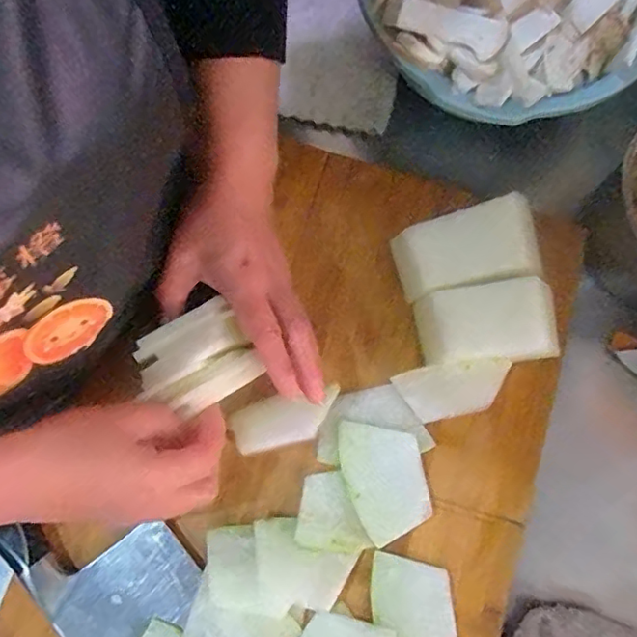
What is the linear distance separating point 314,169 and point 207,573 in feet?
0.962

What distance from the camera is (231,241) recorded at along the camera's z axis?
1.151 ft

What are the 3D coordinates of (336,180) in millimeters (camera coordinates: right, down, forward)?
(14, -104, 433)

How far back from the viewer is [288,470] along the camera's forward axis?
15.28 inches

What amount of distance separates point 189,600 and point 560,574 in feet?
0.824

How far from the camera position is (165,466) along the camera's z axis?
31.0cm

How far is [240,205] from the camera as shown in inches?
14.25

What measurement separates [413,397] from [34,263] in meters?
0.240

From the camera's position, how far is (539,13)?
356 mm

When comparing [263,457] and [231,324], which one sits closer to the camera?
[231,324]

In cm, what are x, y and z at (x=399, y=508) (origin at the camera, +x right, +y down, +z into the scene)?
(5.3, 12.5, 37.5)

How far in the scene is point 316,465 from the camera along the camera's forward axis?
15.21 inches

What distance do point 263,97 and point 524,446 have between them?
0.287 m

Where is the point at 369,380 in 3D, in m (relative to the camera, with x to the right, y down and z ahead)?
(0.036, 0.044, 0.401)

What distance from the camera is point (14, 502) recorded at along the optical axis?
0.921 feet

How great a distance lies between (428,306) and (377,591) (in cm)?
18.6

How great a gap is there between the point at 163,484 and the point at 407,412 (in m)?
0.167

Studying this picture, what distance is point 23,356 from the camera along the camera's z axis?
29.0cm

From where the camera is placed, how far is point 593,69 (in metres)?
0.379
